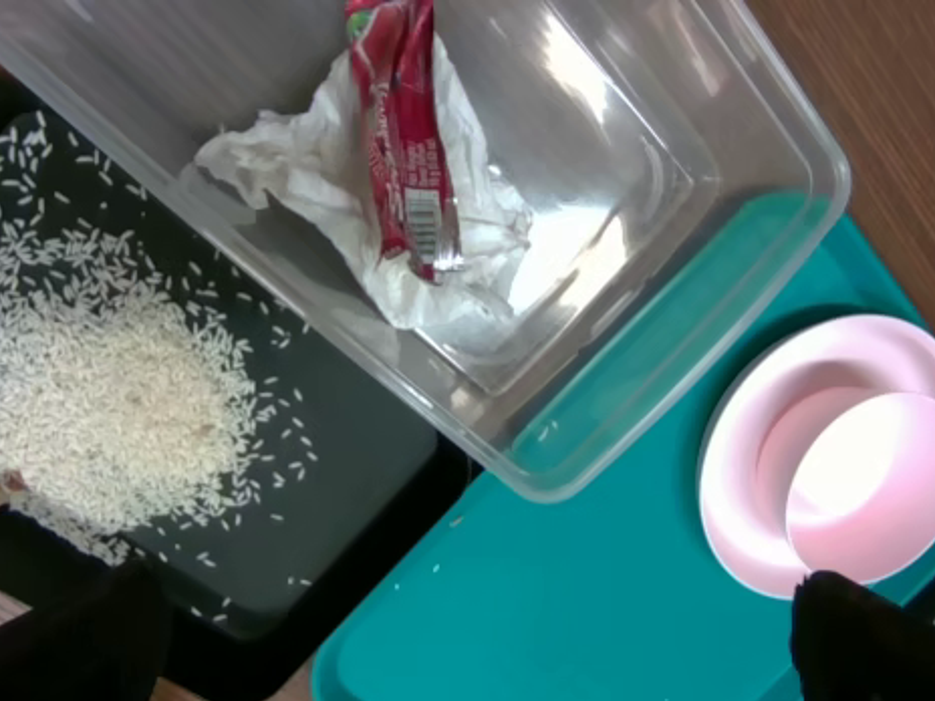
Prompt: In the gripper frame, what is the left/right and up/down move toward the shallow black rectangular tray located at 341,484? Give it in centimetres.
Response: Aligning the claw with the shallow black rectangular tray located at 341,484 in the gripper's frame takes 7.8 centimetres to the left and 14.2 centimetres down.

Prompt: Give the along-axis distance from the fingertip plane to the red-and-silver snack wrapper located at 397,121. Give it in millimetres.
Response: 215 millimetres.

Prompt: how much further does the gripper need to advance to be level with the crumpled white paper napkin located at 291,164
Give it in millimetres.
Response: That'd be 201 millimetres.

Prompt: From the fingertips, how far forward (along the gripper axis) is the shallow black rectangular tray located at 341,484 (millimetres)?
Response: Around 219 millimetres forward.

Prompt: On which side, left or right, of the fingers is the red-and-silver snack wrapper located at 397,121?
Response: From what I can see, left.

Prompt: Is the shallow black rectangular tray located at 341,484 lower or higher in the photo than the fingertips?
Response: The shallow black rectangular tray located at 341,484 is higher in the photo.

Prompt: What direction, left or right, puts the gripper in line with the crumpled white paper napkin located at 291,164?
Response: Left for the crumpled white paper napkin located at 291,164.

